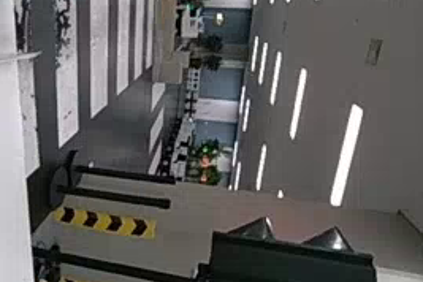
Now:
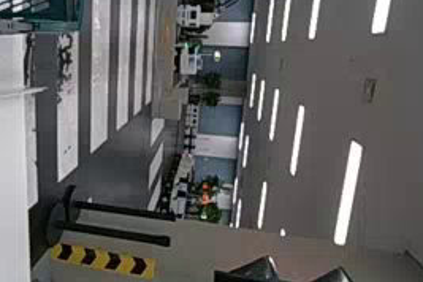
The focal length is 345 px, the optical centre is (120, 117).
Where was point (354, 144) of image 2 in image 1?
[354, 108]
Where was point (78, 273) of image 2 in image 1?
[80, 235]
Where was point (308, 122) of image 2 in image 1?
[309, 86]
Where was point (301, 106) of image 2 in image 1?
[303, 70]
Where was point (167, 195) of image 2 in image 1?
[167, 159]
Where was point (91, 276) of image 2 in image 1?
[93, 237]
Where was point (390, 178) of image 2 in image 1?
[389, 141]
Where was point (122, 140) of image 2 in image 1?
[123, 105]
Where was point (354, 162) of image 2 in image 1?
[353, 126]
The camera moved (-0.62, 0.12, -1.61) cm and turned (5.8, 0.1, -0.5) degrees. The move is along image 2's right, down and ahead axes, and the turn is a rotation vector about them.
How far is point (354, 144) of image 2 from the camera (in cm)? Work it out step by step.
Match in image 1: (354, 108)
Lens distortion: small
Corrected for the turn = (354, 108) rotated by (-5.8, -0.1, 0.5) degrees = (354, 145)
Parallax in y = 145 - 144 = 1 px, too small to triangulate
Depth ≈ 372.9 cm
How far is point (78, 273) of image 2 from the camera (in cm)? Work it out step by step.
Match in image 1: (80, 235)
Lens distortion: small
Corrected for the turn = (80, 235) rotated by (-5.8, -0.1, 0.5) degrees = (76, 275)
Parallax in x = 76 - 78 = -2 px, too small to triangulate
Depth ≈ 258.6 cm
